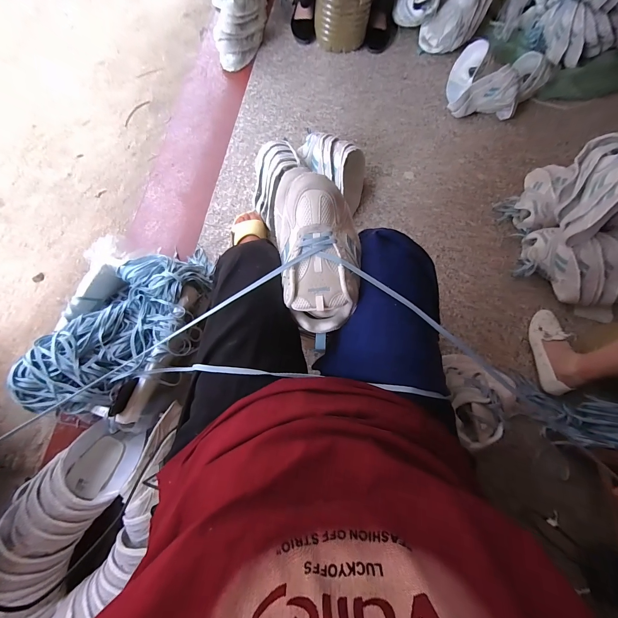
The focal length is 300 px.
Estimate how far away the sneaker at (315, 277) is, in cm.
44.5
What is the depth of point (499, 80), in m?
0.981
